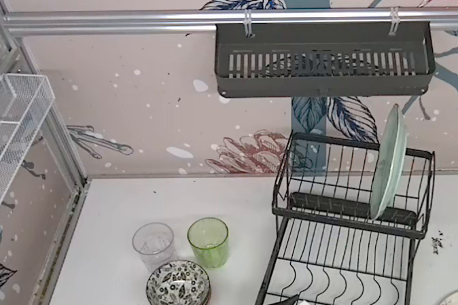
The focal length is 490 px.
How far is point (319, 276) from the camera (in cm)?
102.3
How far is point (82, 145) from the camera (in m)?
1.207
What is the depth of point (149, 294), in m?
0.923
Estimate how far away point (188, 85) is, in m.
1.088
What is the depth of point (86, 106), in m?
1.123
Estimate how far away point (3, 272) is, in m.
0.979
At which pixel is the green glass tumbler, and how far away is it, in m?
(210, 246), 0.990 m
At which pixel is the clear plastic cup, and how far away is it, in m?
(155, 243), 1.067 m
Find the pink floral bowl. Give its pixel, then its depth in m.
(174, 286), 0.974 m
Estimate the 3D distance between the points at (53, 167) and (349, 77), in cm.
72.9
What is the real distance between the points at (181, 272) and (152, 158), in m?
0.384
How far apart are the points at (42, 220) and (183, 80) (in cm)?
47.4
